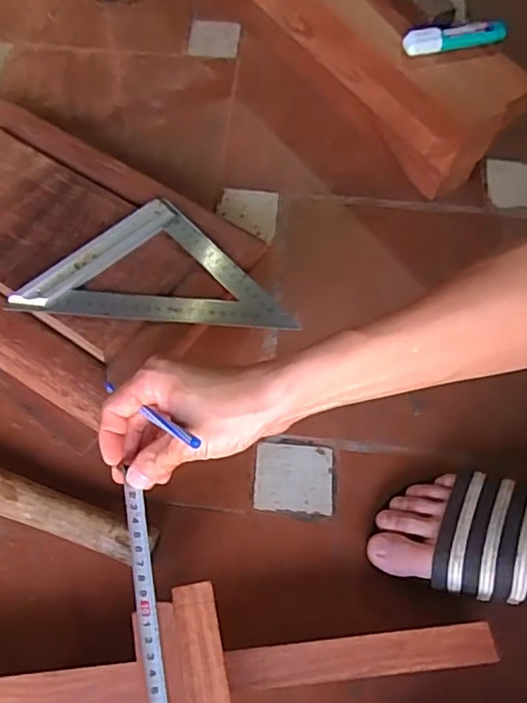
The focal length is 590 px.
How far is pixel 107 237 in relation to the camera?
56.0cm

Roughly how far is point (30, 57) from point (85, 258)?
1.336 feet

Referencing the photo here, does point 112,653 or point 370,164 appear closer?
point 112,653

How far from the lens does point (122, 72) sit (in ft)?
2.56

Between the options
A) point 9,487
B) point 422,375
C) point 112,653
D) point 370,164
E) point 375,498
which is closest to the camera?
point 422,375

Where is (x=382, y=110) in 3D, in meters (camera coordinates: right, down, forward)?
(0.129, -0.263, 0.703)

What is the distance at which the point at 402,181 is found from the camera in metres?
0.72

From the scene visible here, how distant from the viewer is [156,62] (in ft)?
2.63

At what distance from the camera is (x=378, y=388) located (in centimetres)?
38.0

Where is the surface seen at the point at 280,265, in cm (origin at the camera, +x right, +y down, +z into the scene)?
(1.7, -9.1, 65.3)

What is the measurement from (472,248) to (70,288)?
17.18 inches

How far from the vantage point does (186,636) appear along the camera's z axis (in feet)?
1.20

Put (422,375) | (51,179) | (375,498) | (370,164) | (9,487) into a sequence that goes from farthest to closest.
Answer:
(370,164), (51,179), (375,498), (9,487), (422,375)

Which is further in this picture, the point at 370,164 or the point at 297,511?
the point at 370,164

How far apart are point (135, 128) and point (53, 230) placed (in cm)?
23.5

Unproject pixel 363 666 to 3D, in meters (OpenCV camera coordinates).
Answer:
(0.072, 0.227, 0.407)

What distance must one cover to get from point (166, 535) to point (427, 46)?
1.873 feet

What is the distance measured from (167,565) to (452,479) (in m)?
0.25

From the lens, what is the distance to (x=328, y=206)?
70.0 centimetres

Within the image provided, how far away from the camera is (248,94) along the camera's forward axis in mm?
789

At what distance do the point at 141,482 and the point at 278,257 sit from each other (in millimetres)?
334

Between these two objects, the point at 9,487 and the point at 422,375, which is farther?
the point at 9,487

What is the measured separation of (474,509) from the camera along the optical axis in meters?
0.48
